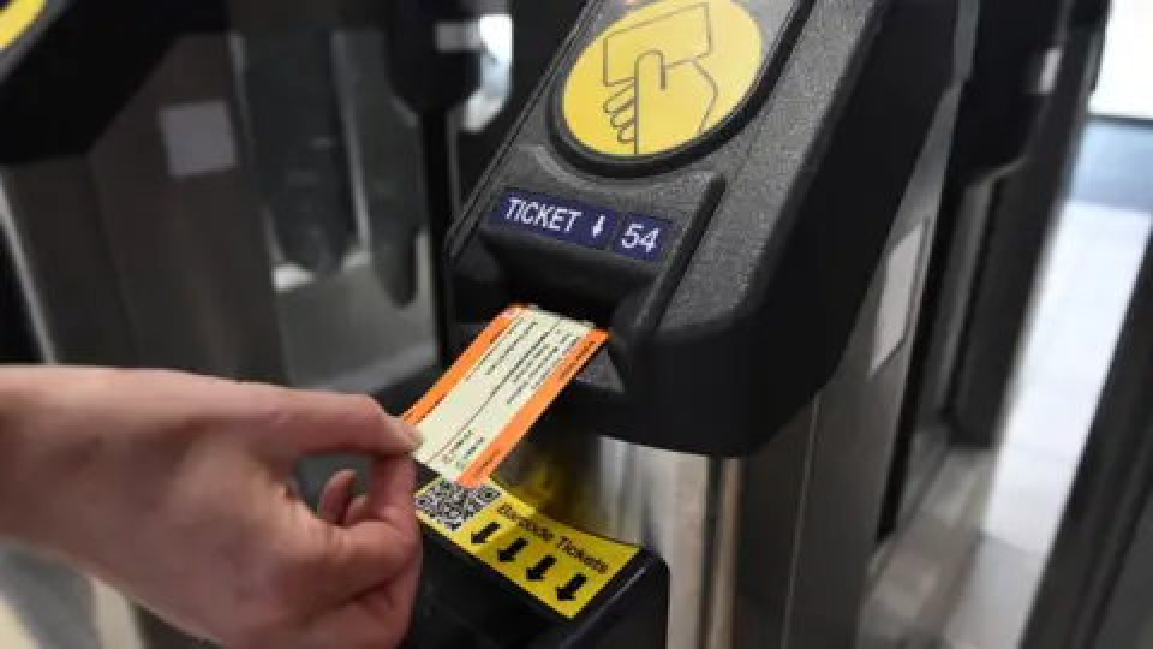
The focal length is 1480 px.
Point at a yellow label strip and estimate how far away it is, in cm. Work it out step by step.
Location: (524, 544)
Endpoints: (419, 493), (608, 582)
Size in pixels = √((608 − 419)² + (582 − 493)²) = 209 px
Physical size ≈ 7.0 cm
Distance from the camera = focal length × physical size / size in pixels = 1480 × 7.0 / 209 = 49.6 cm
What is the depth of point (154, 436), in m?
0.398
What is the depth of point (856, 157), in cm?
46.6
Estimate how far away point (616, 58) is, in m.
0.497
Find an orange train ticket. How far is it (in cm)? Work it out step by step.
Location: (498, 390)
Endpoints: (426, 465), (570, 320)
Size in pixels = √((570 − 426)² + (465 − 320)²) = 204 px
Physical size ≈ 6.4 cm
Distance from the camera = focal length × physical size / size in pixels = 1480 × 6.4 / 204 = 46.4 cm
